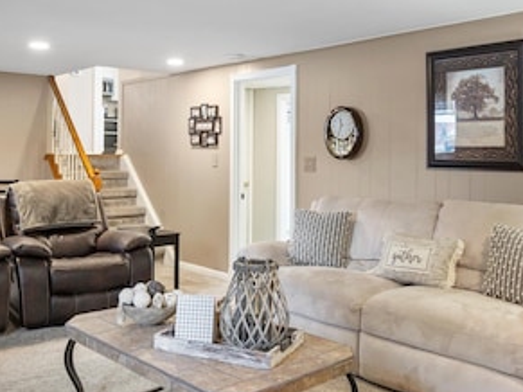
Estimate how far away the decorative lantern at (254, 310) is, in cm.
235.5
